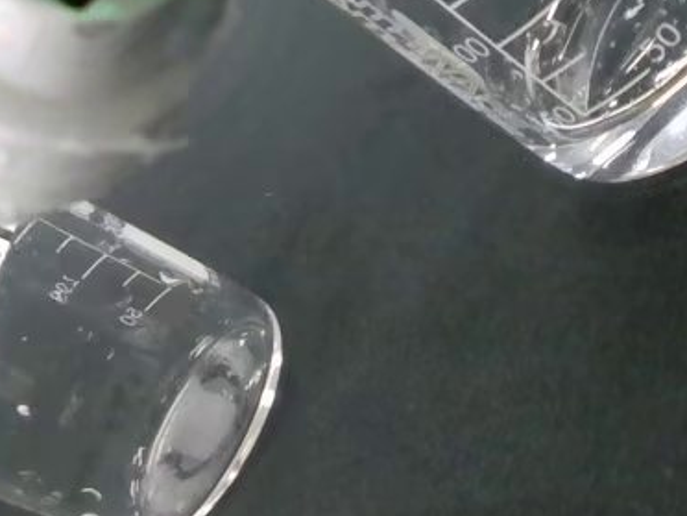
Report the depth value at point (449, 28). It's about 15.5 cm away.
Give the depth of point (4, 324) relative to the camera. Approximately 21.9 cm.
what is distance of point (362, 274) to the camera Point (362, 274) sits about 23.8 cm away.
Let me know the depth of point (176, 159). Roughly 40.6 cm.
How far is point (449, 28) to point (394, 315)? 7.5 cm
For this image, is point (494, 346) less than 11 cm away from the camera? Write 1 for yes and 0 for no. 0
